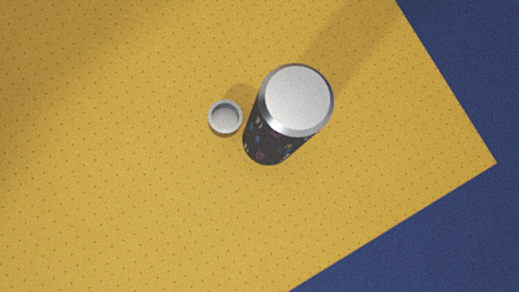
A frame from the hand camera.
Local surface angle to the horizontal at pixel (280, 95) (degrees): 0
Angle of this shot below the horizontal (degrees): 76
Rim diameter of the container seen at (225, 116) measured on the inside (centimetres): 2.7
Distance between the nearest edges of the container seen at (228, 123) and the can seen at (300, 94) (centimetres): 0.5
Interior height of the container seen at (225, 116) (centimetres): 1.6
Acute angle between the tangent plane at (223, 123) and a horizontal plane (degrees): 0
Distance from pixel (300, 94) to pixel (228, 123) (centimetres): 13.7
